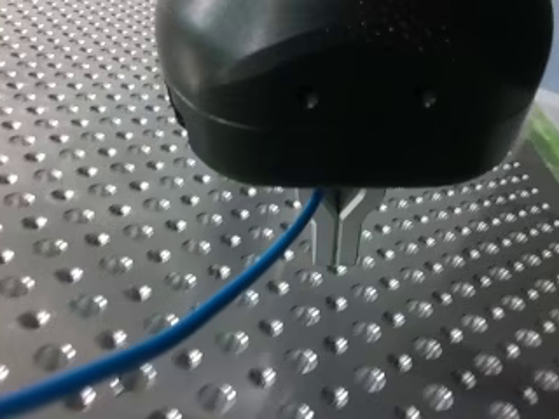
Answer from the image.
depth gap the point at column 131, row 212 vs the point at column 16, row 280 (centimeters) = 4.3
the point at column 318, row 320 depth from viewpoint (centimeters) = 16.4
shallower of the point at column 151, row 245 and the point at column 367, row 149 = point at column 367, row 149
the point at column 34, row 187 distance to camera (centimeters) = 18.9
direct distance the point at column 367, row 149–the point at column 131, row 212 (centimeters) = 12.6
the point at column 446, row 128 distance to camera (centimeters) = 8.2
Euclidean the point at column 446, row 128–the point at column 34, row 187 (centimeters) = 15.4
